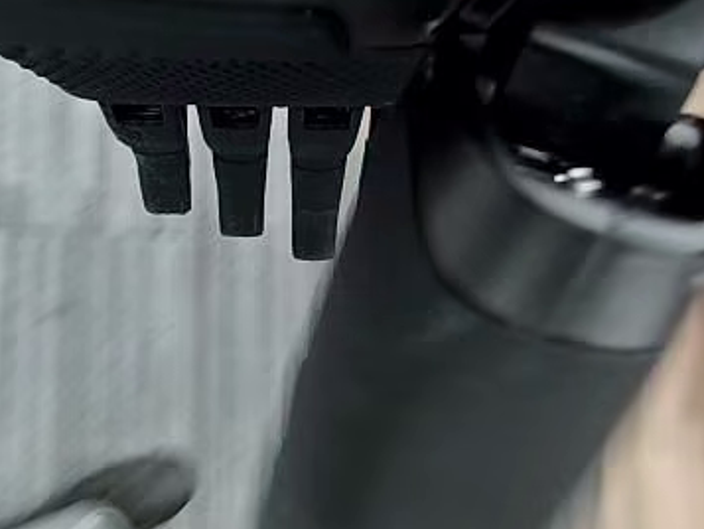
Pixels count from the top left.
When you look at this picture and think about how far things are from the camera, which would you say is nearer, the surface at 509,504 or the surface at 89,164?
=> The surface at 509,504.
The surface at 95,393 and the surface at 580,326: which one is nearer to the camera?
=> The surface at 580,326.
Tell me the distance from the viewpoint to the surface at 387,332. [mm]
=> 75 millimeters.
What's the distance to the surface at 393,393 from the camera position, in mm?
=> 76 millimeters.
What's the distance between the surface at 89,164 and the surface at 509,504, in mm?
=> 516 millimeters.
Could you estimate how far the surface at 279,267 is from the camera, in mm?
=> 578 millimeters.
